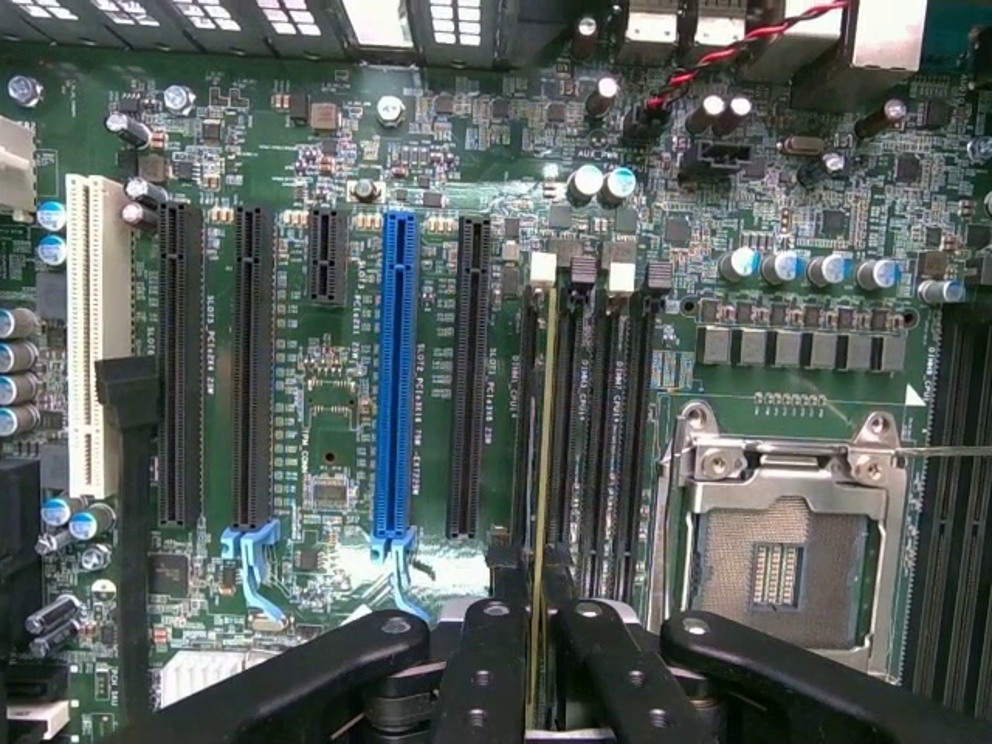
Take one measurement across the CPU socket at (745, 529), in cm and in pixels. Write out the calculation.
True size ≈ 7.5 cm
Edges: (656, 521), (899, 545)
Size in pixels = √((899 − 656)² + (545 − 521)²) = 244 px
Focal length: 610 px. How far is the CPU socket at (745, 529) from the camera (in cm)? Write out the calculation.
Depth = focal length × true size / size in pixels = 610 × 7.5 / 244 = 18.8 cm
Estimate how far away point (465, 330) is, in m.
0.172
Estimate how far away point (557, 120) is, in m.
0.171
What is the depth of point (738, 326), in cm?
17.8
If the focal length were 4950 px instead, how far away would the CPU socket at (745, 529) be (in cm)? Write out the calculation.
Depth = focal length × true size / size in pixels = 4950 × 7.5 / 244 = 152.2 cm
